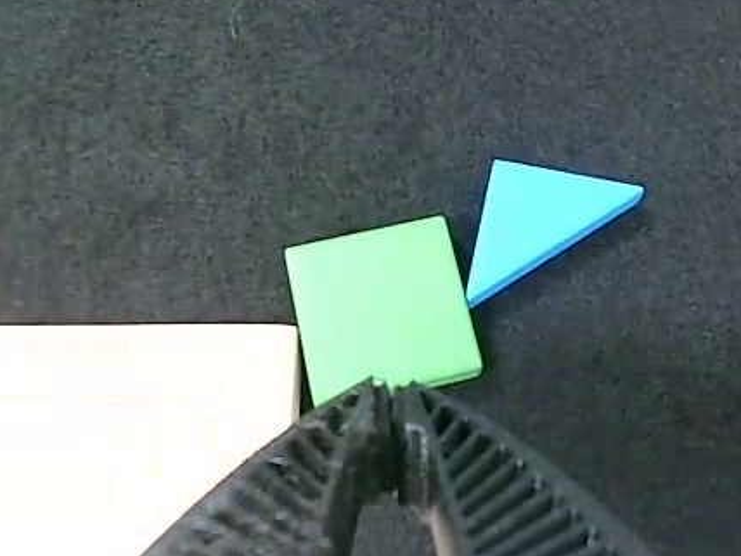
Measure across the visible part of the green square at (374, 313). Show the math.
Physical size ≈ 3.5 cm
Endpoints: (299, 330), (463, 295)
Apparent size = sqrt((463 - 299)^2 + (330 - 295)^2) = 168 px
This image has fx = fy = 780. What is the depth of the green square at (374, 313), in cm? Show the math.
Depth = focal length * physical size / apparent size = 780 * 3.5 / 168 = 16.2 cm
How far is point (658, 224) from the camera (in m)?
0.182
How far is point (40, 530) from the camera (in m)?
0.159
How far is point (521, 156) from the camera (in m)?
0.187
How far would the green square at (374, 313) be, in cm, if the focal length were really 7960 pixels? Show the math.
Depth = focal length * physical size / apparent size = 7960 * 3.5 / 168 = 165.8 cm
